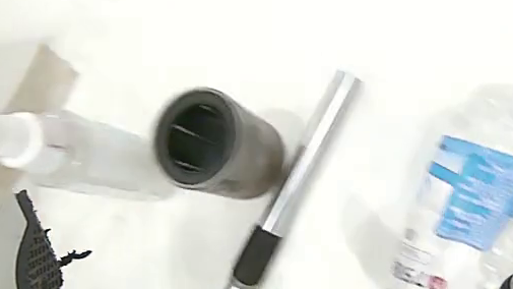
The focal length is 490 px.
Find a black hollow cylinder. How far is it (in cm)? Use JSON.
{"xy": [190, 135], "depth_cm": 25.8}
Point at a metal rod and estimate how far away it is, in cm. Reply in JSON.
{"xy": [262, 243], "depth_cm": 27.9}
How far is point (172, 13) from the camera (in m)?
0.342
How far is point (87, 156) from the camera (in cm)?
24.2
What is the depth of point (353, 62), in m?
0.298
